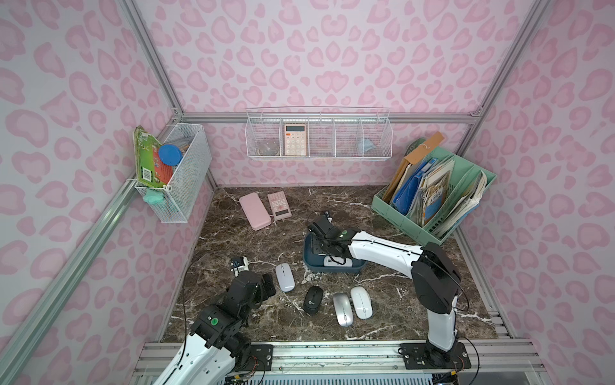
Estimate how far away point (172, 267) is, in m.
0.936
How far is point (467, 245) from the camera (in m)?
1.054
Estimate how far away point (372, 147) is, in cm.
101.7
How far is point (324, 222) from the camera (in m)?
0.707
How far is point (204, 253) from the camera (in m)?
0.990
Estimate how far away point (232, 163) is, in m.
1.166
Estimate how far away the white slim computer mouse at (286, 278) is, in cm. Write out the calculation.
Physical span ≈ 11.0 cm
Opposite edges: (282, 263), (289, 292)
Apparent span = √((289 − 282)² + (292 − 263)²) = 30 px
Focal length ≈ 240 px
Depth = focal length × physical span ÷ apparent span = 240 × 11.0 ÷ 30 = 88.0 cm
